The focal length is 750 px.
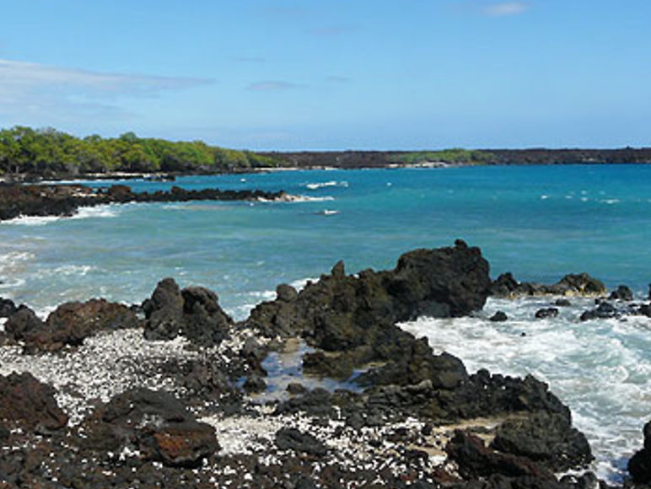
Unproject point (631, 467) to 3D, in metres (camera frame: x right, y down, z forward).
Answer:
(4.61, 3.36, 11.39)

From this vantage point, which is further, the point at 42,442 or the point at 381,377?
the point at 381,377

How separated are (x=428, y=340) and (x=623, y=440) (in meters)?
7.30

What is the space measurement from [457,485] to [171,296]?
11.8 meters

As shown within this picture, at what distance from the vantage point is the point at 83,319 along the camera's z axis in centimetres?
1918

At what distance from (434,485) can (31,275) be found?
2259cm

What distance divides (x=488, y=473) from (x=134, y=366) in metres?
8.44

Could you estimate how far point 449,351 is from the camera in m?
18.8

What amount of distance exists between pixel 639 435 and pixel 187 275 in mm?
19931

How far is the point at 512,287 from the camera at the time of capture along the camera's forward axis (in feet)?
87.2

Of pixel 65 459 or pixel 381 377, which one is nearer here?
pixel 65 459

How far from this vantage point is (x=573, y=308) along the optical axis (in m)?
23.6

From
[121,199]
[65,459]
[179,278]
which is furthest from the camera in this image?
[121,199]

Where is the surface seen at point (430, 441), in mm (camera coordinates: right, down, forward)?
(1745, 3271, 12555)

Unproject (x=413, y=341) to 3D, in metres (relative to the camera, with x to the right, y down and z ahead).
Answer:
(2.06, 2.26, 17.64)

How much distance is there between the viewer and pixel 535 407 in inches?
530

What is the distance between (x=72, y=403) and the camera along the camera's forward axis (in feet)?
44.7

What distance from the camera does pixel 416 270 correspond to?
2244 cm

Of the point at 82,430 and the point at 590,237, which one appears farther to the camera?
the point at 590,237

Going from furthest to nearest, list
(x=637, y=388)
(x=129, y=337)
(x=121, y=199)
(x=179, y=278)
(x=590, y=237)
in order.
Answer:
(x=121, y=199) > (x=590, y=237) > (x=179, y=278) > (x=129, y=337) > (x=637, y=388)

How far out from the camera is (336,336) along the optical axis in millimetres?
18313

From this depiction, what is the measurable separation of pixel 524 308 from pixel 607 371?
7264mm

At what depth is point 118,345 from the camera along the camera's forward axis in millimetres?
18062
